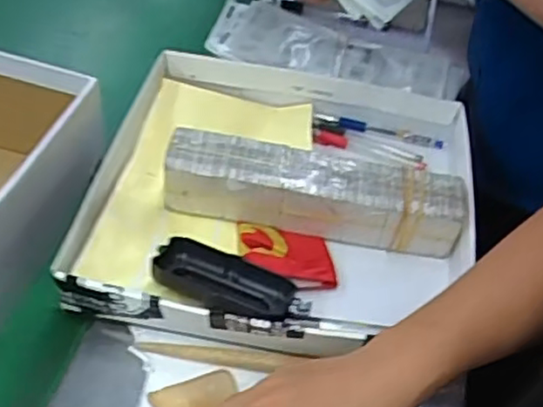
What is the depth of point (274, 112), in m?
0.57
